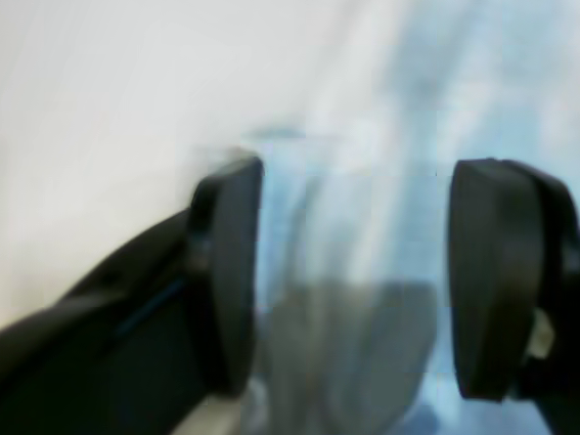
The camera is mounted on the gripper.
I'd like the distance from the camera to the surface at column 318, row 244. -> about 144 mm
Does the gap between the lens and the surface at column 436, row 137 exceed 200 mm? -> no
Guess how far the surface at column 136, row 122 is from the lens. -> about 144 mm
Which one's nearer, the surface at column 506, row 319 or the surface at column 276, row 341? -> the surface at column 506, row 319
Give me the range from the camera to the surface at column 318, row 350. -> about 144 mm
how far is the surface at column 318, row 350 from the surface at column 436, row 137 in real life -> about 63 mm
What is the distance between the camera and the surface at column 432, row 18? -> about 140 mm
